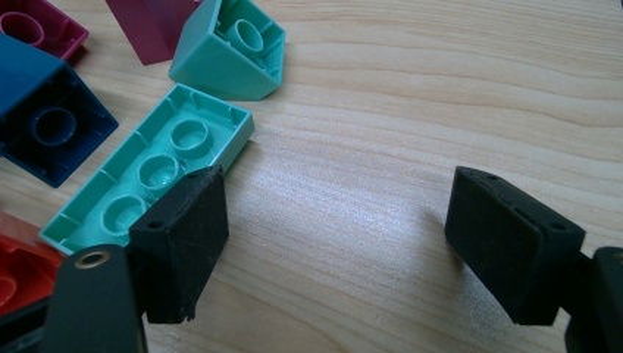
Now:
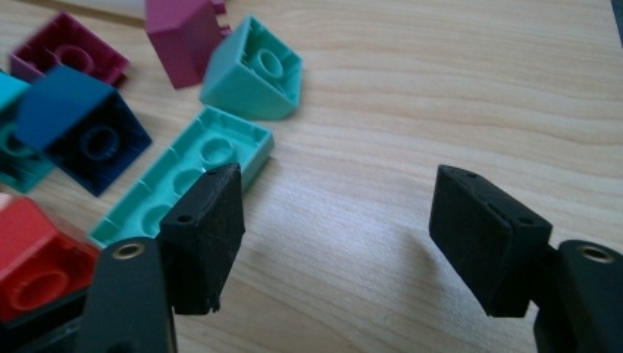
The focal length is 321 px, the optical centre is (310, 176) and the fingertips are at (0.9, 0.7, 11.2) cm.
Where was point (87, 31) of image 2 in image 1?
out of view
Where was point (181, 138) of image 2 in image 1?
[148, 121]
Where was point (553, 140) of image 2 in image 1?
[553, 122]
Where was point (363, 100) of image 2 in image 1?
[352, 78]
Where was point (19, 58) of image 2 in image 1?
out of view
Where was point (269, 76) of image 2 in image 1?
[247, 50]
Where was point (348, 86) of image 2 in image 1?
[336, 61]
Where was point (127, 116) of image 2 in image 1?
[84, 96]
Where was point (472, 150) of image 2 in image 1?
[468, 133]
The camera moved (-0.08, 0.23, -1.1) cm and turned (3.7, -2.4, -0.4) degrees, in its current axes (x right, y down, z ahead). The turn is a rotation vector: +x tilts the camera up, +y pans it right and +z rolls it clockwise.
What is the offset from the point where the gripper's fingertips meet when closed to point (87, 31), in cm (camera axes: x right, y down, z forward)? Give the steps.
Same point in image 1: out of view, so can't triangulate
Depth by eye: about 14.3 cm
Right of the camera: about -10.1 cm
Down from the camera: about -6.5 cm
Offset = (right, down, depth) - fingertips = (-10.1, -6.5, 14.3) - (0.9, 0.7, 11.2) = (-11.0, -7.2, 3.1) cm
If I closed now, would that point be between the fingertips? no
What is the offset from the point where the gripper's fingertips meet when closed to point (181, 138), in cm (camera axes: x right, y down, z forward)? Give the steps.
Same point in image 1: (148, 121)
Lens distortion: small
Corrected for the turn = (148, 121) rotated by (-3.7, 2.4, 0.4) degrees = (166, 142)
Shift in x = 166 - 181 = -15 px
Pixels from centre = 166 - 310 = -144 px
Depth = (focal length * move right - pixels from centre * move ahead) / shift = (321 * (-0.08) - (-144) * (-1.1)) / (-15) = (-25.68 - 158.4) / (-15) = -184.08 / (-15) = 12.3 cm
Right of the camera = (x - centre x) * depth / focal length = (181 - 310) * 12.3 / 321 = -4.9 cm
Down from the camera = (y - centre y) * depth / focal length = (138 - 176) * 12.3 / 321 = -1.5 cm
Offset = (right, down, depth) - fingertips = (-4.9, -1.5, 12.3) - (0.9, 0.7, 11.2) = (-5.8, -2.2, 1.1) cm
If I closed now, would that point be between the fingertips? no
